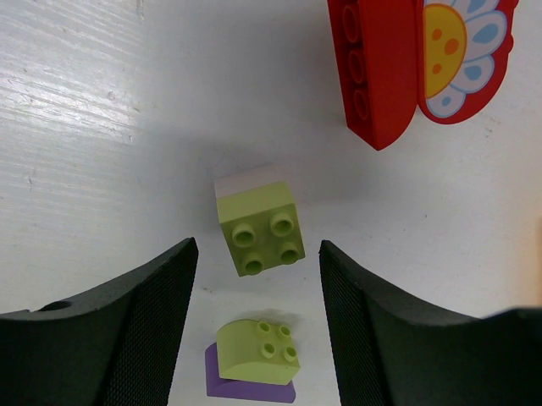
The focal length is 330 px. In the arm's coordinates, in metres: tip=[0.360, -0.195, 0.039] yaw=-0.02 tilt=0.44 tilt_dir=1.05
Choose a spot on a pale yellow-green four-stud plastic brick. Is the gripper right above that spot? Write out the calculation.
Pale yellow-green four-stud plastic brick: at (261, 227)
Going straight down, the gripper lands at: (256, 244)
Error right in the picture ≈ 0.001 m
Error up in the picture ≈ 0.014 m
Picture right, in the arm's axes = (cos(yaw), sin(yaw)) = (cos(-0.02), sin(-0.02)) = (1.000, -0.020)
Picture up, in the arm's axes = (-sin(yaw), cos(yaw)) = (0.020, 1.000)
Move = error right * picture right + error up * picture up = 0.001 * (1.000, -0.020) + 0.014 * (0.020, 1.000) = (0.001, 0.014) m
Goal = tip + move = (0.360, -0.195) + (0.001, 0.014) = (0.361, -0.181) m
Length of the move = sqrt(0.001^2 + 0.014^2) = 0.014 m
Lined up (within 0.02 m)? 0.014 < 0.02, so yes
